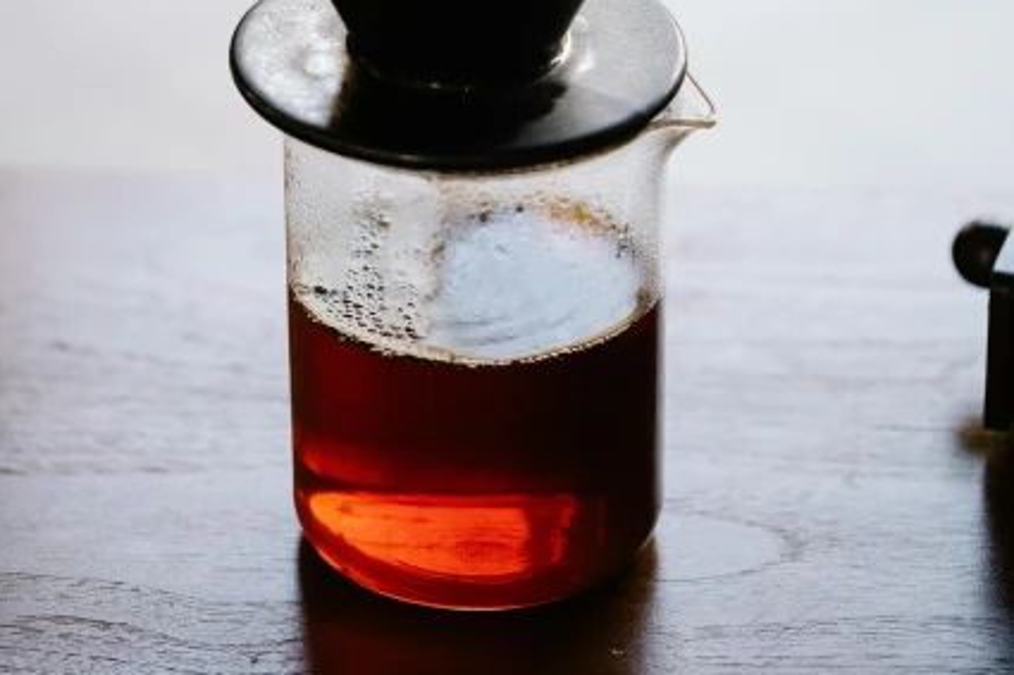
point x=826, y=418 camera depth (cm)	79.1
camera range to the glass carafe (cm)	70.9
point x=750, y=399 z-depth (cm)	79.9
